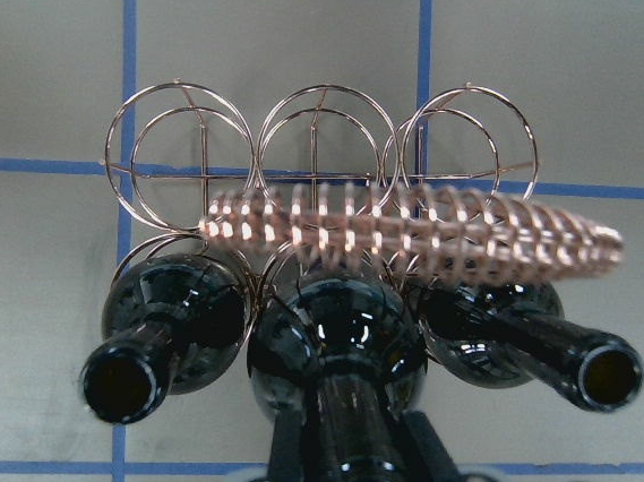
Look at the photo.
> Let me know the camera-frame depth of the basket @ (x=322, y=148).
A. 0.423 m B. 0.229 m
A. 0.423 m
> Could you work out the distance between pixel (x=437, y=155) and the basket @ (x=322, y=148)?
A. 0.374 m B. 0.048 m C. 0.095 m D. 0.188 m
C. 0.095 m
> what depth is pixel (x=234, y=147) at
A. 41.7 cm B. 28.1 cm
A. 41.7 cm
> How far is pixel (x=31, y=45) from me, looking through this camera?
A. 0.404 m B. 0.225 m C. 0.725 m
A. 0.404 m
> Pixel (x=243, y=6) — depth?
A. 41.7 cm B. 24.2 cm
A. 41.7 cm
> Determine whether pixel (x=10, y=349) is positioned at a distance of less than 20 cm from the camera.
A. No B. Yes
A. No
